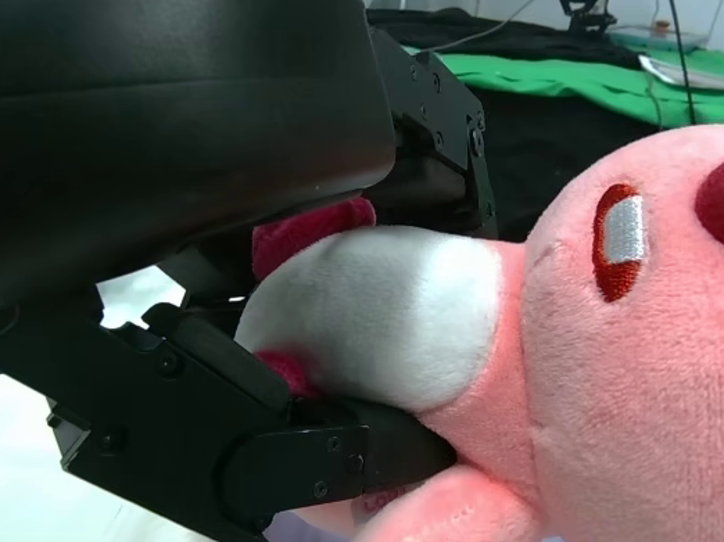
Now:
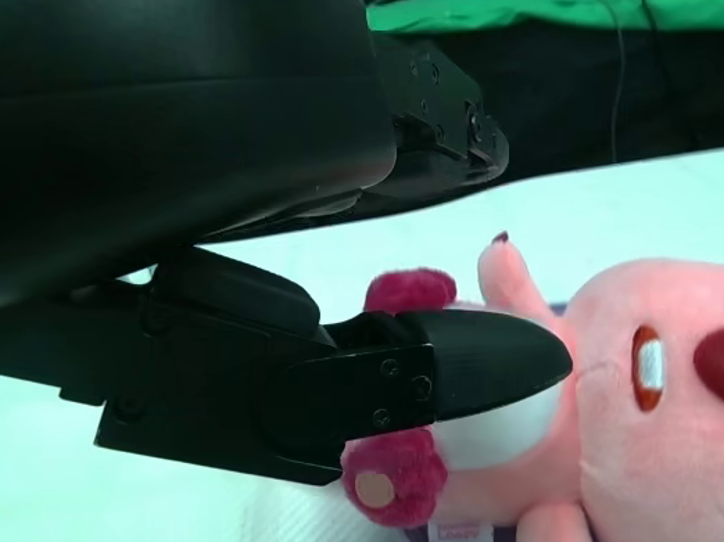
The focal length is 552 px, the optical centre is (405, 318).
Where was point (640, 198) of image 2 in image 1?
hidden
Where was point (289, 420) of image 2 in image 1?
on the gripper
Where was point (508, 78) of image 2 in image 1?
[543, 147]
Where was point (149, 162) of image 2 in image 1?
on the gripper
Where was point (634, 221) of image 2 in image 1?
hidden
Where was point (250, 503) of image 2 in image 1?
hidden
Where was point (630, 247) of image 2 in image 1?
hidden
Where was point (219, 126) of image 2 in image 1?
on the gripper
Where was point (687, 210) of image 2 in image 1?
hidden
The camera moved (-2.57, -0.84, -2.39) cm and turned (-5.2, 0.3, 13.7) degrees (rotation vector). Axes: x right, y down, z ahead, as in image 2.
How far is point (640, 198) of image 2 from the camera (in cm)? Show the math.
Same point in image 1: hidden, so can't triangulate
Depth ~ 48.9 cm
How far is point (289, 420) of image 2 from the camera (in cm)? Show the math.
Same point in image 1: it moves with the camera, so can't triangulate
Depth ~ 9.5 cm
